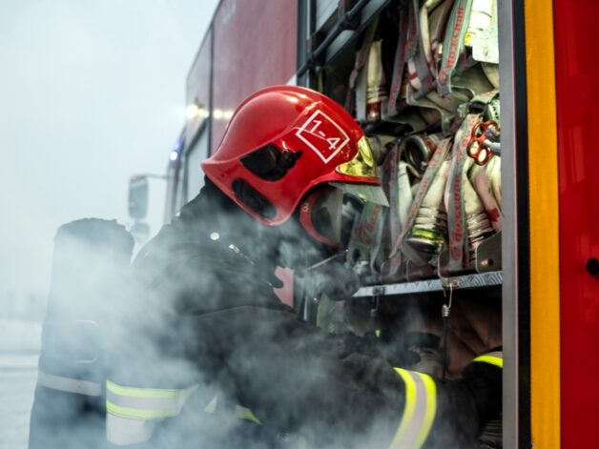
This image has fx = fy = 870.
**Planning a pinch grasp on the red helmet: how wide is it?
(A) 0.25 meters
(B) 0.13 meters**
(A)

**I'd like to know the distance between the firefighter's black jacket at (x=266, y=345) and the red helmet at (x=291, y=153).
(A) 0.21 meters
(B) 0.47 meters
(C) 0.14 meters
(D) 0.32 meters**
(B)

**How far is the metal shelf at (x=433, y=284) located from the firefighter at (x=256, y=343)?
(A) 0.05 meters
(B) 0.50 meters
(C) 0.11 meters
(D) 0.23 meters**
(B)

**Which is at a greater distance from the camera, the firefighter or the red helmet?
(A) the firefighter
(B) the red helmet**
(B)

